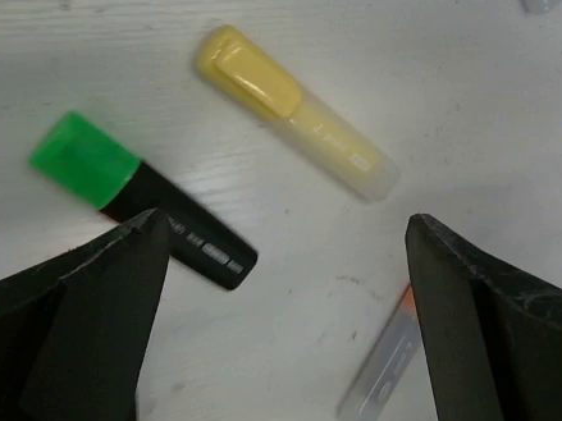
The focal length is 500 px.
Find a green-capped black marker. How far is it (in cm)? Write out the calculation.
Location: (141, 198)
Edge pixels: (48, 134), (244, 276)
Span in the image = sqrt((244 - 48)**2 + (276 - 134)**2) = 242 px
True span ~ 10.3 cm
Depth = focal length * true span / span in the image = 500 * 10.3 / 242 = 21.3 cm
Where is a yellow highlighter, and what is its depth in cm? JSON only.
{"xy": [295, 111], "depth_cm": 22.3}
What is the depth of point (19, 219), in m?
0.20
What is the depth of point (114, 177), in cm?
19.4
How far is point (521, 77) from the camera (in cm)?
30.0
